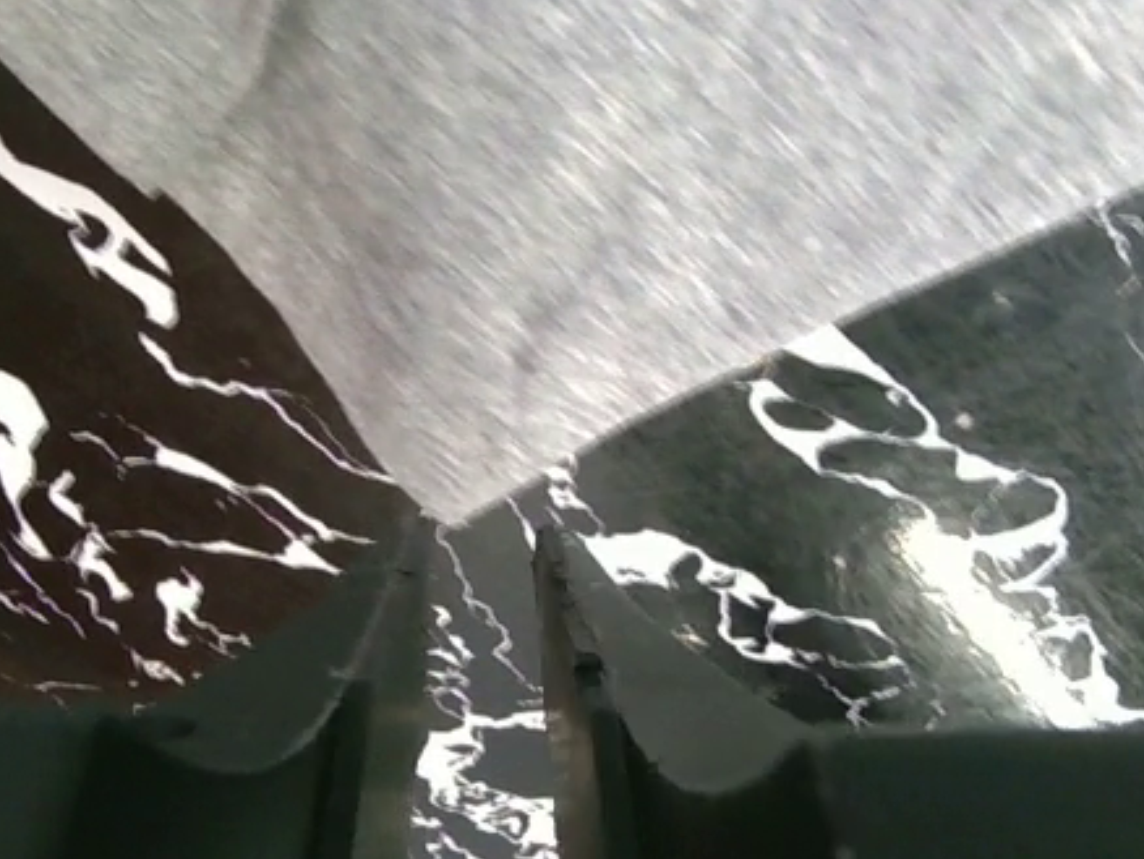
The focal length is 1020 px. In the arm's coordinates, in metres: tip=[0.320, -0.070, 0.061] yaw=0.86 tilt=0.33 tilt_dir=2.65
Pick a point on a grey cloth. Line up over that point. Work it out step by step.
Grey cloth: at (570, 90)
Where the gripper would land: (505, 374)
Offset right in the image ~ 0.009 m
Offset up in the image ~ 0.054 m
Image right, in the arm's axes = (cos(yaw), sin(yaw)) = (cos(0.86), sin(0.86)) = (0.652, 0.758)
Image up, in the arm's axes = (-sin(yaw), cos(yaw)) = (-0.758, 0.652)
Move = offset right * image right + offset up * image up = 0.009 * (0.652, 0.758) + 0.054 * (-0.758, 0.652) = (-0.035, 0.042) m
Target = tip + move = (0.320, -0.070) + (-0.035, 0.042) = (0.285, -0.028) m
Length of the move = sqrt((-0.035)**2 + 0.042**2) = 0.055 m
Lined up to begin with (within 0.02 m)? 0.055 >= 0.02, so no
